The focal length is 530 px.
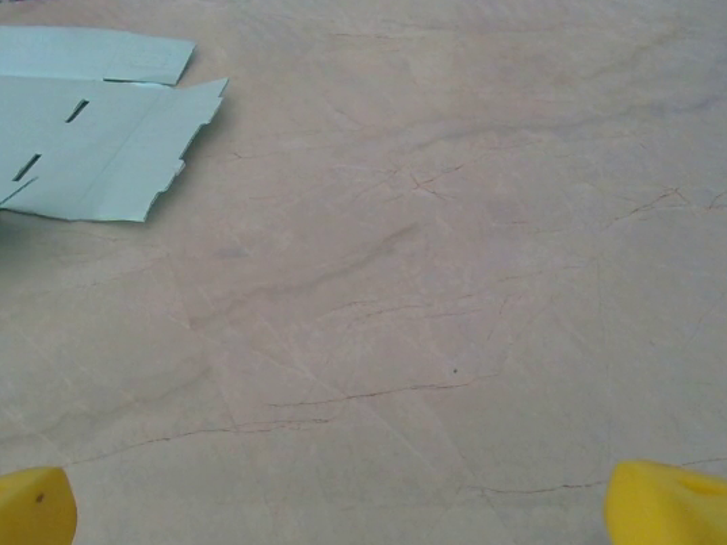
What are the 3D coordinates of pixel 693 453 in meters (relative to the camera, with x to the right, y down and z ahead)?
(0.093, 0.051, 0.153)

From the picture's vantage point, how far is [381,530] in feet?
0.476

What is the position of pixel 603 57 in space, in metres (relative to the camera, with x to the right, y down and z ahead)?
(0.119, -0.107, 0.275)

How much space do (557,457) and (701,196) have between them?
0.125 metres

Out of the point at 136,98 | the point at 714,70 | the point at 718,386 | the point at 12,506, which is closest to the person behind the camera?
the point at 12,506

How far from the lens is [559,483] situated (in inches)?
5.91

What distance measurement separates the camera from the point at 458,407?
16.6 cm

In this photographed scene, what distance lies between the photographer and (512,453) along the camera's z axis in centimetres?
15.6

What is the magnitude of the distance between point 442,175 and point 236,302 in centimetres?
10.3

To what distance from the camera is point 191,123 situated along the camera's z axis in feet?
0.868

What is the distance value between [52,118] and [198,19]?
115 mm

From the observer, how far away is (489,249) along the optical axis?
0.670 ft

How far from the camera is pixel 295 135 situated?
0.257 m

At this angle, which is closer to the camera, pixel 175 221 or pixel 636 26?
pixel 175 221

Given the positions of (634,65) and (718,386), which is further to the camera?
(634,65)

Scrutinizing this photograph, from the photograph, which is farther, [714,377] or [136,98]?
[136,98]

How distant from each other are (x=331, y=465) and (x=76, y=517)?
0.079 metres

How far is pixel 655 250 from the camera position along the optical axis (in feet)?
0.650

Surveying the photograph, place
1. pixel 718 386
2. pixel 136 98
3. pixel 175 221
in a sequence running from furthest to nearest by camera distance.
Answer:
pixel 136 98 > pixel 175 221 > pixel 718 386

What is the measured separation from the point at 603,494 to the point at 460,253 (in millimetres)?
93

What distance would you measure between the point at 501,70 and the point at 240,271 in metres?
0.169

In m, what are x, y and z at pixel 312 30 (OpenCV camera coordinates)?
(-0.031, -0.143, 0.317)

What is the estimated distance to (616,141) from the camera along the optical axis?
236 millimetres
